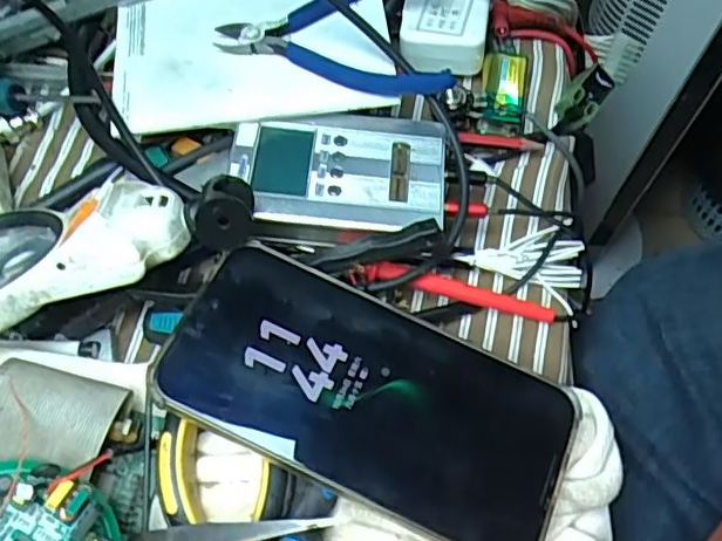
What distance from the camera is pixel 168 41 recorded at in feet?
1.169

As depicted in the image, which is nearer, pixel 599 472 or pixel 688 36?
pixel 599 472

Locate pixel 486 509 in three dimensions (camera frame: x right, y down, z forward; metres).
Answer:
(0.048, 0.091, 0.264)

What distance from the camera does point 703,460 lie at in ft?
1.107

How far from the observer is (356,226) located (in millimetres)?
318

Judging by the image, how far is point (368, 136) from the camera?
341 millimetres

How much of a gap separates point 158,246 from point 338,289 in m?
0.076

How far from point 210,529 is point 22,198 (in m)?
0.208

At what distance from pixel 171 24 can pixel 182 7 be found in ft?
0.039

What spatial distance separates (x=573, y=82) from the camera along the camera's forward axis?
1.331 ft

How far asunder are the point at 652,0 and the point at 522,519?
1.819 ft

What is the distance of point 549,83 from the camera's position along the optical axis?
1.357 ft

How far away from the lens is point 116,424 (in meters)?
0.283

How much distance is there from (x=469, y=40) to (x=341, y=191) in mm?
120

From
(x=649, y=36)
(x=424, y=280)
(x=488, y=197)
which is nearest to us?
(x=424, y=280)

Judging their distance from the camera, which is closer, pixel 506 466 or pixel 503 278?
pixel 506 466

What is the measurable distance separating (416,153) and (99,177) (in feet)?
0.543

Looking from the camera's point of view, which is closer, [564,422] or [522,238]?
[564,422]

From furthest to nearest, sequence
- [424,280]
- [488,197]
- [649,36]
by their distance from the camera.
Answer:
[649,36] → [488,197] → [424,280]

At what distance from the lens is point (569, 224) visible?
0.360 m

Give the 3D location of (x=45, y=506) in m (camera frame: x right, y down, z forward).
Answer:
(-0.116, 0.087, 0.257)

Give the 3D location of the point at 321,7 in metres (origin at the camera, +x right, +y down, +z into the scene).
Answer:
(-0.019, -0.124, 0.329)

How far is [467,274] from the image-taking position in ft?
1.137
